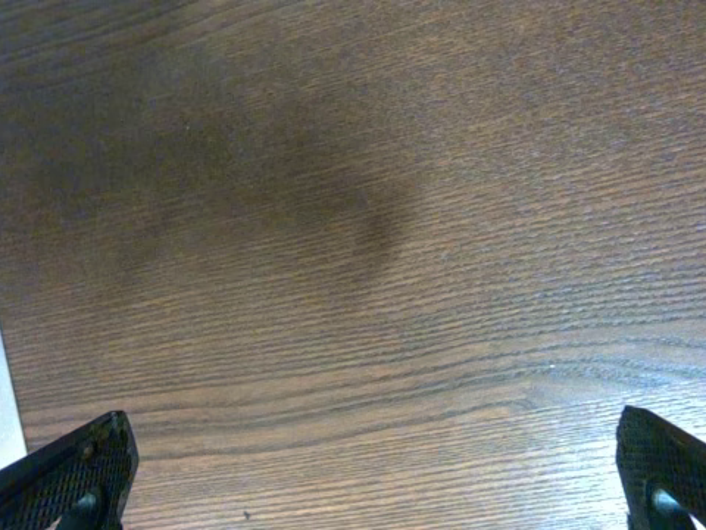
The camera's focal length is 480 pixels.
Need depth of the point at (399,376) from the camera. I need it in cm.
It's 18.4 cm away.

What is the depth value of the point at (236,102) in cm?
Roughly 19.2 cm from the viewpoint.

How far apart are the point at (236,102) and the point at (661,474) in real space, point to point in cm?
About 18.1 cm.

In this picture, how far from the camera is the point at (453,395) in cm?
I'd estimate 18.0 cm.

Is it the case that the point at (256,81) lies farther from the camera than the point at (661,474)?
yes

